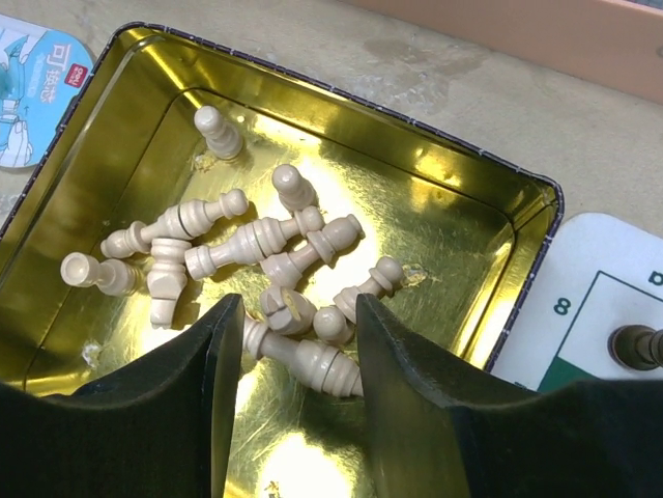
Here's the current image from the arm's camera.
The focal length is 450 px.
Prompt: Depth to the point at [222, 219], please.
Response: 19.5 cm

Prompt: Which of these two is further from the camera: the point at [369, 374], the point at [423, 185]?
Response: The point at [423, 185]

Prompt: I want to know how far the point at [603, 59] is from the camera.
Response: 17.9 cm

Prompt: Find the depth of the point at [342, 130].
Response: 17.8 cm

